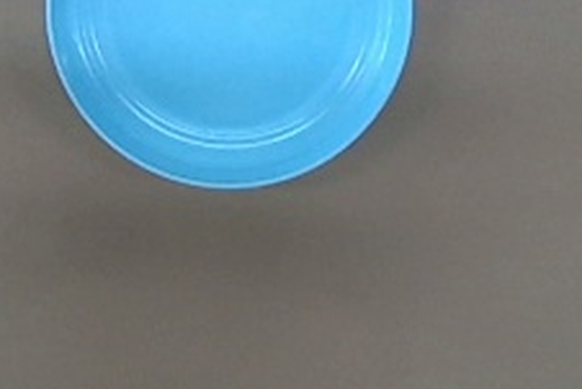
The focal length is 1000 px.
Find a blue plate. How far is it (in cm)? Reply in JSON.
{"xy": [227, 3], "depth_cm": 55.2}
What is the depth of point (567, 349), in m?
0.60
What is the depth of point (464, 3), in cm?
56.3
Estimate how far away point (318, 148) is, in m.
0.56
